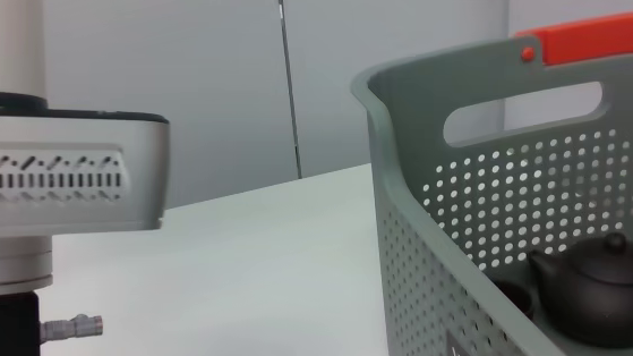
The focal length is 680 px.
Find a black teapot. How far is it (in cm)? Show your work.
Pixel: (588, 302)
Endpoints: (580, 239), (580, 341)
Apparent size = 341 - 239 = 102 px
Real size ~ 6.6 cm
Distance from the camera = focal length * real size / apparent size = 680 * 6.6 / 102 = 44.0 cm
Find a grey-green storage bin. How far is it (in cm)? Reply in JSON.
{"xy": [475, 285], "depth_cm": 26.3}
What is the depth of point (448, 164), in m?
0.441
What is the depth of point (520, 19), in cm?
69.9
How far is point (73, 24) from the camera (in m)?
0.700
